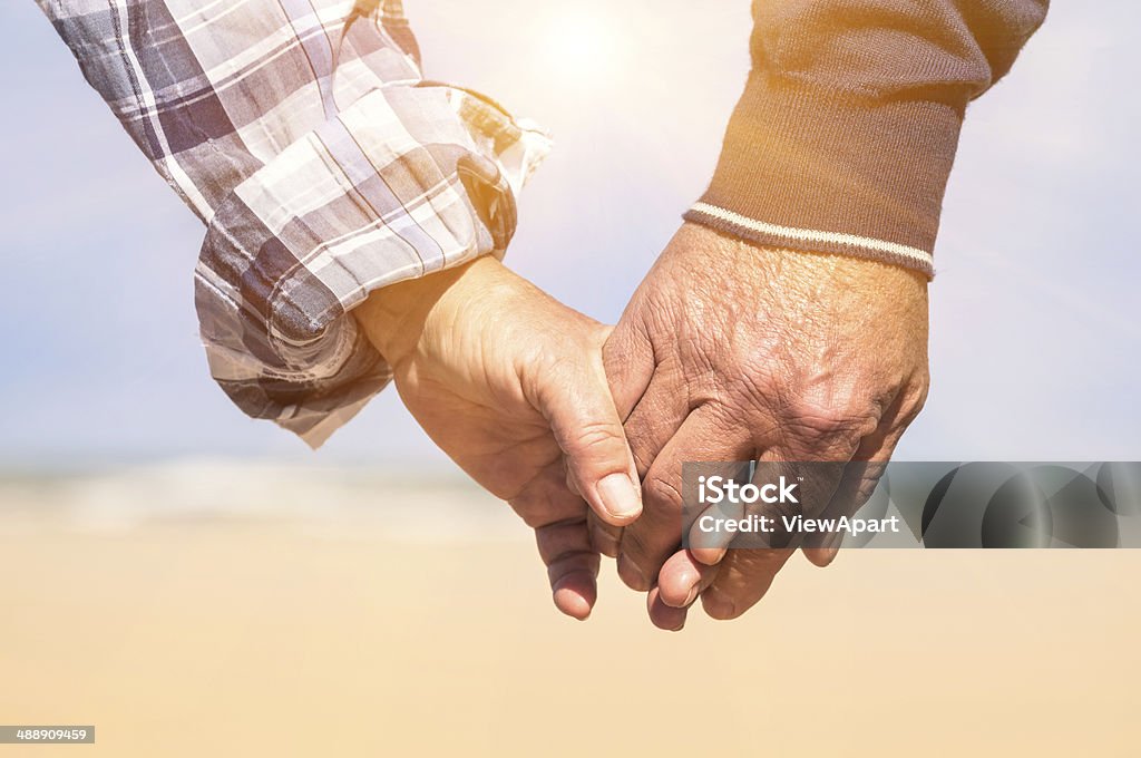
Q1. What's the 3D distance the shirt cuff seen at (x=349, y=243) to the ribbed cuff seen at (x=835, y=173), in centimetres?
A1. 17.2 cm

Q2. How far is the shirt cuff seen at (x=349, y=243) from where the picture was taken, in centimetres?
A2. 51.1 cm

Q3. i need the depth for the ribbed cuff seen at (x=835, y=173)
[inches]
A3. 17.9 in

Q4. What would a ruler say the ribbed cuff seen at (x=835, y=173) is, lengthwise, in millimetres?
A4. 72 mm

